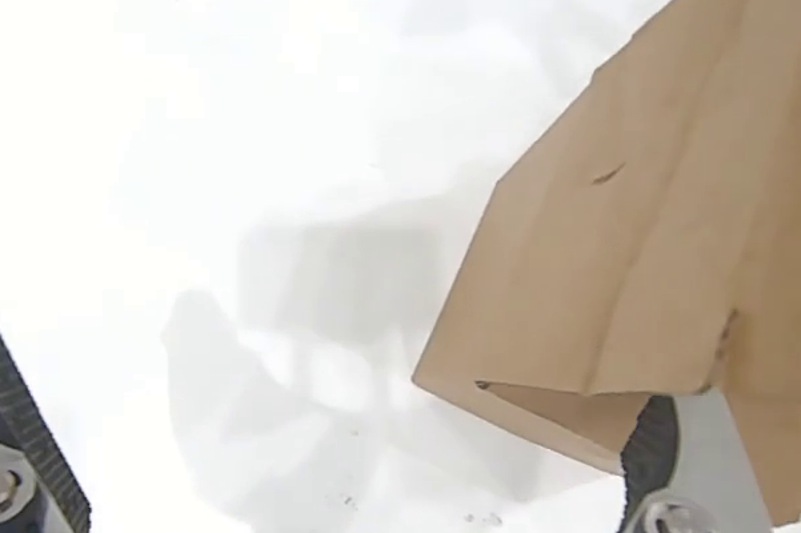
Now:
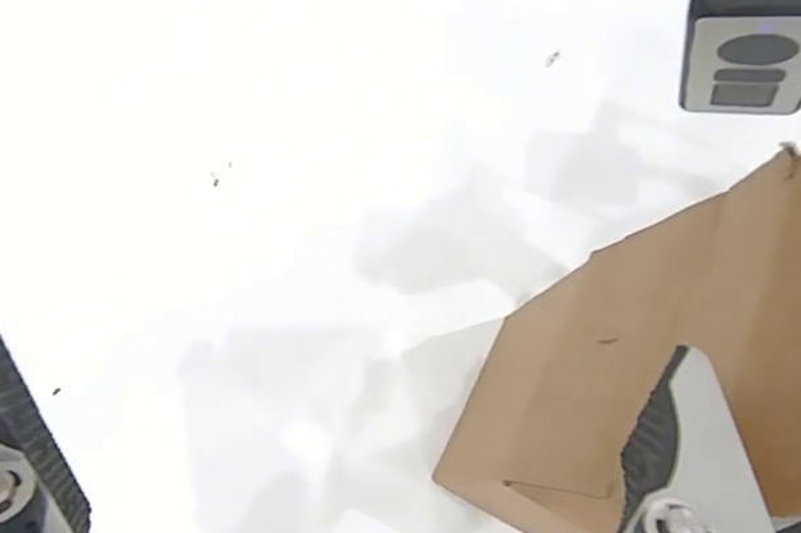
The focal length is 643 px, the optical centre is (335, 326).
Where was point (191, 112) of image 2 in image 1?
out of view
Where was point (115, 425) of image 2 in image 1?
[45, 283]
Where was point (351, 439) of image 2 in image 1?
[321, 307]
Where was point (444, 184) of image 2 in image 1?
[451, 4]
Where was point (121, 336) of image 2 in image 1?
[54, 179]
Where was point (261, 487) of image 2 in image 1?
[213, 358]
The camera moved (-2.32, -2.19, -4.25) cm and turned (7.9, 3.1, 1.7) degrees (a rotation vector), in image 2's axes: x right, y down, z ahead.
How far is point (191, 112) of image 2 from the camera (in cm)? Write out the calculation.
Match in image 1: out of view, so can't triangulate
Depth ≈ 28.8 cm
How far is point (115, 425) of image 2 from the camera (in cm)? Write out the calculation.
Match in image 1: (45, 283)
Lens distortion: small
With the camera's turn undone = (45, 283) rotated by (-7.9, -3.1, -1.7) degrees = (2, 381)
Disparity in x = 2 − 115 = -113 px
Pixels from centre = 2 − 335 = -333 px
Depth = (focal length × move right − pixels from centre × move ahead) / disparity = (643 × (-2.32) − (-333) × (-4.25)) / (-113) = (-1491.76 − 1415.25) / (-113) = -2907.01 / (-113) = 25.7 cm
